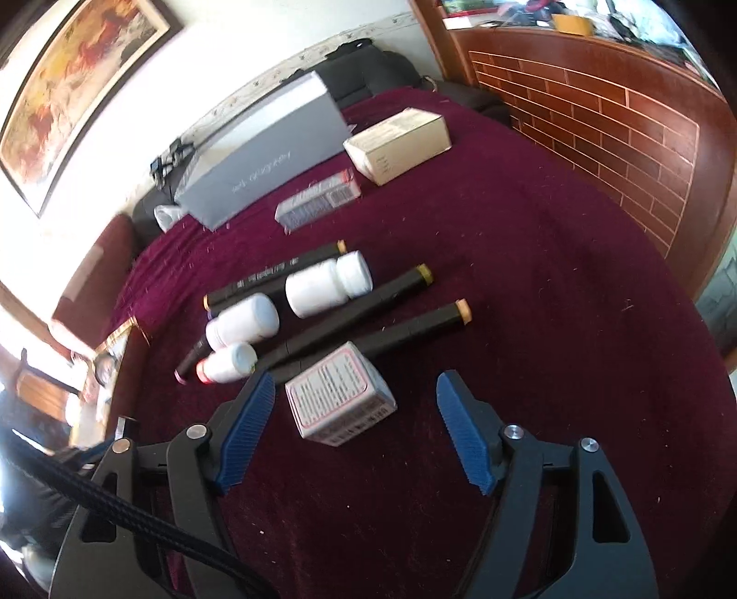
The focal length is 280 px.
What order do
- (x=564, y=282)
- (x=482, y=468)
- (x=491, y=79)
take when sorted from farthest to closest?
1. (x=491, y=79)
2. (x=564, y=282)
3. (x=482, y=468)

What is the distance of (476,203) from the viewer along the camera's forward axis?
0.672ft

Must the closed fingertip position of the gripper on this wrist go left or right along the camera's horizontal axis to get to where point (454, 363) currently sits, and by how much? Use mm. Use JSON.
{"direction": "right", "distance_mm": 54}

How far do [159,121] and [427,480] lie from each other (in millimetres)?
1910

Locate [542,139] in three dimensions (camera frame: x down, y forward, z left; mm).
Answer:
(-546, 676, -629)

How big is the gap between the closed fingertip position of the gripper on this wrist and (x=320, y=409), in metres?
0.023

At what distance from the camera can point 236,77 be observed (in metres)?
1.072

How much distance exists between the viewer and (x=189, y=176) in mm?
414

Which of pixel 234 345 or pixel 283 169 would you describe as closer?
pixel 234 345

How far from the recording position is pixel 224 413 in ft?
0.282

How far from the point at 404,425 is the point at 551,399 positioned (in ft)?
0.257

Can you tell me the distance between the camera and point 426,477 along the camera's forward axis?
0.118 meters

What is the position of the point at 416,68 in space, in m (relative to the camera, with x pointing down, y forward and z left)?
(-1.307, 1.152, -0.345)

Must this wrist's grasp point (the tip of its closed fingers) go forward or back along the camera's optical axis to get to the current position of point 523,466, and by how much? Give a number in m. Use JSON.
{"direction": "back", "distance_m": 0.074}

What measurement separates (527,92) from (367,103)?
0.598 metres

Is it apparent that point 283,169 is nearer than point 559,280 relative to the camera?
No

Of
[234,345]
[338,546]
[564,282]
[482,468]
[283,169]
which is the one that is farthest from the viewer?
[283,169]

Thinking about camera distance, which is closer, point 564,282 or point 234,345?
point 564,282

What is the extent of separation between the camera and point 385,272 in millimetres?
207

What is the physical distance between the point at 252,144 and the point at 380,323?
30.8 cm

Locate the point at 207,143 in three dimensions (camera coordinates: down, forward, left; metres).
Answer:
(-0.319, 0.447, 0.293)

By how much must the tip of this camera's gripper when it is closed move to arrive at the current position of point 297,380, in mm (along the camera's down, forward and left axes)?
(5, 18, 32)

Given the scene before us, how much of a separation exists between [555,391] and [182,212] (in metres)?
1.459

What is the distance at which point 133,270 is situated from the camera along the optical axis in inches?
24.82

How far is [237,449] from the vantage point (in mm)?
73

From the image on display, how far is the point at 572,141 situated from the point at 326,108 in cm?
73.0

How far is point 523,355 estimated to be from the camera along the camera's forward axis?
0.129m
